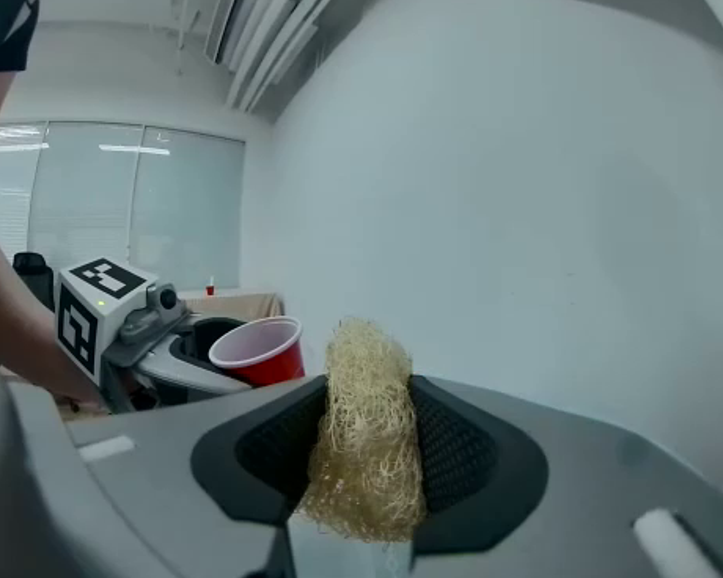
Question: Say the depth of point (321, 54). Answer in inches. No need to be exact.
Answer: Maybe 54 in.

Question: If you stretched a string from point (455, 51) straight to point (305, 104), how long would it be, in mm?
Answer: My estimate is 1431 mm.

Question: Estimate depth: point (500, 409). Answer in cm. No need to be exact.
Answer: It's roughly 7 cm from the lens.

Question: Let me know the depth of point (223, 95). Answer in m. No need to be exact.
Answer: Maybe 1.91 m.

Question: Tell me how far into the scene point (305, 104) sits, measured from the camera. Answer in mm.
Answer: I'd estimate 1590 mm.

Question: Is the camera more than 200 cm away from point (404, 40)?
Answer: nope

